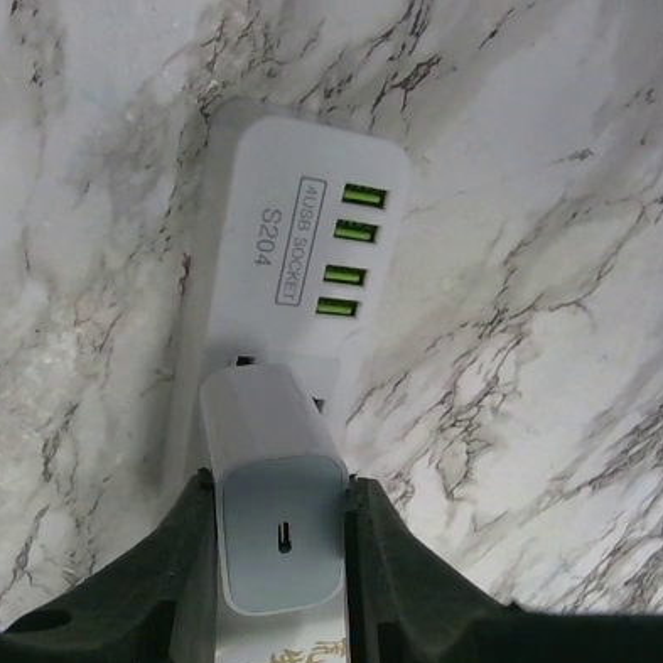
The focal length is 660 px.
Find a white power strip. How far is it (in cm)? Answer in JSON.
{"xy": [302, 206], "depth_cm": 16.9}
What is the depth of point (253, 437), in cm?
13.5
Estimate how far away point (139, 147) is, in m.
0.177
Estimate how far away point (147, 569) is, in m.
0.093
